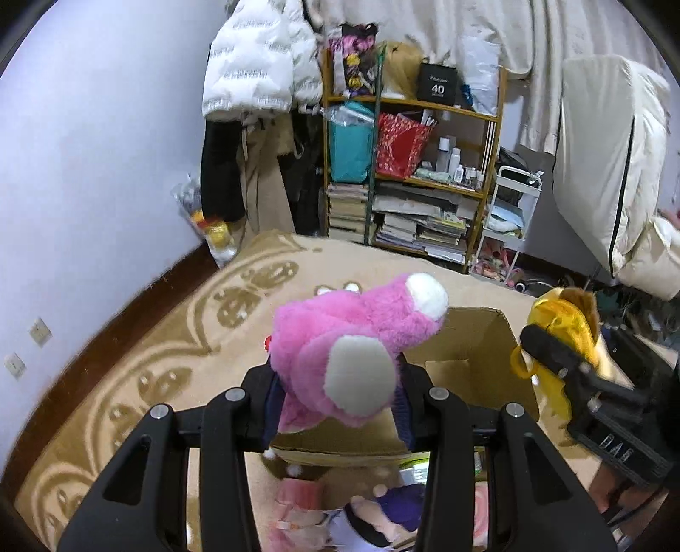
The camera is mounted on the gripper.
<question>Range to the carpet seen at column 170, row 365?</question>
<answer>33 cm</answer>
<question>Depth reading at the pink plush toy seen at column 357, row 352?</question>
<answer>7 cm</answer>
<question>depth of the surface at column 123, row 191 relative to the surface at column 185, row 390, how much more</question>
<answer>45 cm</answer>
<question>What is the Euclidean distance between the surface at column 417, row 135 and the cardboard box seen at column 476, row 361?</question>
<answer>86 cm</answer>
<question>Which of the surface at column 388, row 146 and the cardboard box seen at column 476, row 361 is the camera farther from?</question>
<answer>The surface at column 388, row 146</answer>
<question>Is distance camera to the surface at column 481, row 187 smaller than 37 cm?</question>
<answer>No</answer>
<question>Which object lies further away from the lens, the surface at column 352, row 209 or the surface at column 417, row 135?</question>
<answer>The surface at column 352, row 209</answer>
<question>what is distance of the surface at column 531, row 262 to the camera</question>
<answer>119 cm</answer>
